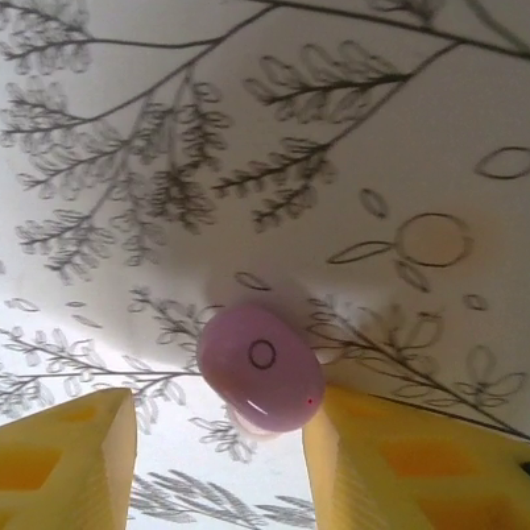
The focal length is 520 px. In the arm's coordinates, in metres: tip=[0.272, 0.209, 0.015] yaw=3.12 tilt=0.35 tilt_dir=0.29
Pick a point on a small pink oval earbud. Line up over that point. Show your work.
Small pink oval earbud: pixel (255, 359)
Going straight down, the gripper lands at: (229, 385)
Offset right in the image ≈ 0.007 m
Offset up in the image ≈ 0.018 m
Image right, in the arm's axes = (cos(yaw), sin(yaw)) = (cos(3.12), sin(3.12)) = (-1.000, 0.022)
Image up, in the arm's axes = (-sin(yaw), cos(yaw)) = (-0.022, -1.000)
Move = offset right × image right + offset up × image up = 0.007 × (-1.000, 0.022) + 0.018 × (-0.022, -1.000) = (-0.007, -0.018) m
Goal = tip + move = (0.272, 0.209) + (-0.007, -0.018) = (0.265, 0.191) m
Distance to move = √((-0.007)² + (-0.018)²) = 0.019 m
Lined up to begin with (within 0.02 m)? 0.019 < 0.02, so yes
